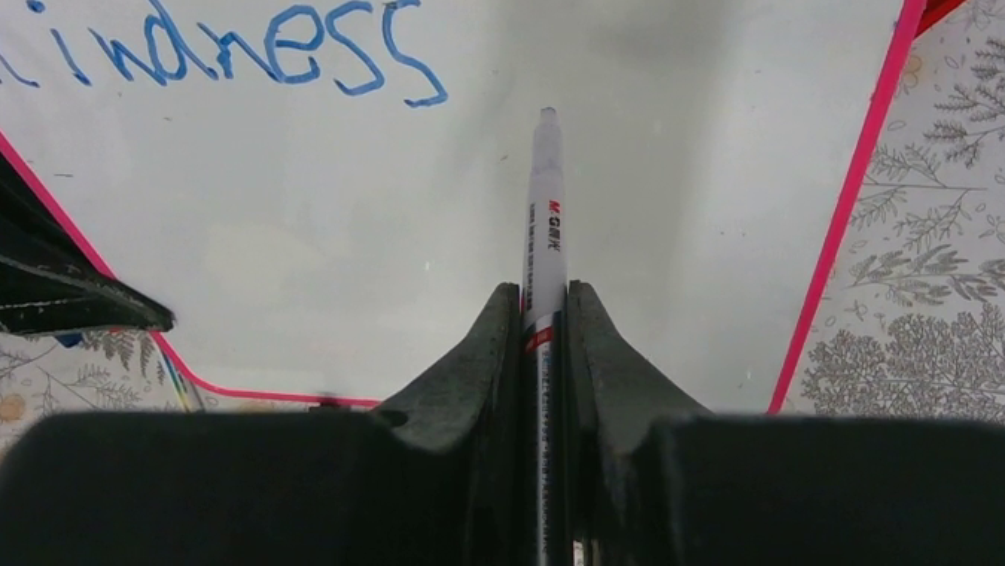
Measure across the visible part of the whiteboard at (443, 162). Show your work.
True size ~ 34.8 cm
Edges: (12, 162), (864, 162)
Size in the image = 864 - 12 = 852 px
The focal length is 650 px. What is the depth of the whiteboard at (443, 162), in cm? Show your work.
Distance from the camera = focal length * true size / size in the image = 650 * 34.8 / 852 = 26.5 cm
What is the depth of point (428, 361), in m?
0.349
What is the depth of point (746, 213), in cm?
25.3
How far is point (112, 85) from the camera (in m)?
0.242
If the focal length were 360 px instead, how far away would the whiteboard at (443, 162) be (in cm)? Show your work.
Distance from the camera = focal length * true size / size in the image = 360 * 34.8 / 852 = 14.7 cm
